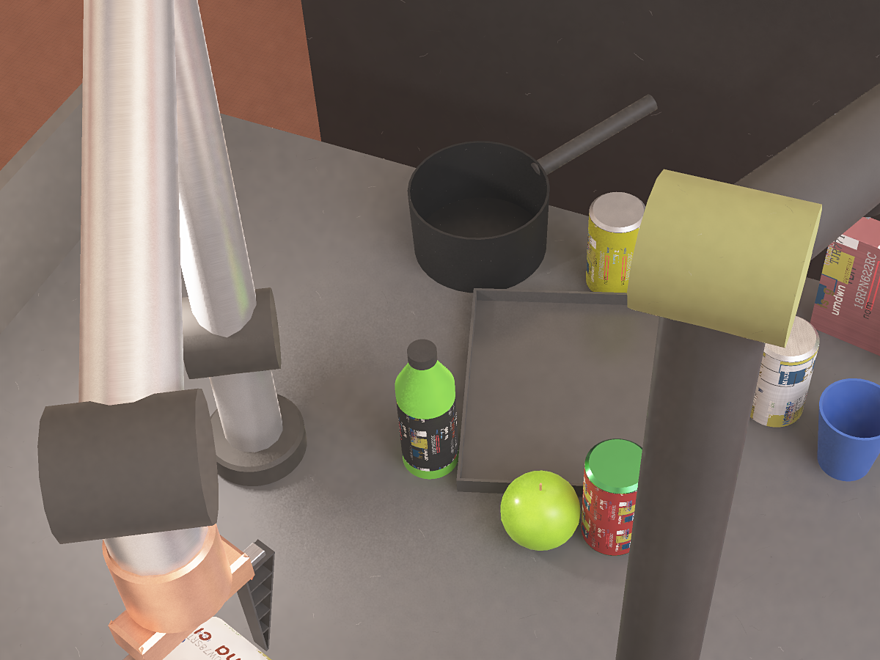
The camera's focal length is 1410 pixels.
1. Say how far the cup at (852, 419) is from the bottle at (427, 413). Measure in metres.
I'd say 0.46 metres.
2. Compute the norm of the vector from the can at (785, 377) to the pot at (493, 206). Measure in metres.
About 0.48 metres.
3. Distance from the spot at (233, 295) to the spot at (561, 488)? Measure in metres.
About 0.38 metres, straight-line.
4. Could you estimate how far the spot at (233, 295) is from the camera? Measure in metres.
Looks like 1.35 metres.
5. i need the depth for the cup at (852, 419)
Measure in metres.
Estimated at 1.51 metres.
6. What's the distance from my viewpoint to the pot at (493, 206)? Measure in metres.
It's 1.79 metres away.
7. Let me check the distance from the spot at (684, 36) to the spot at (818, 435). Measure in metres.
About 0.69 metres.
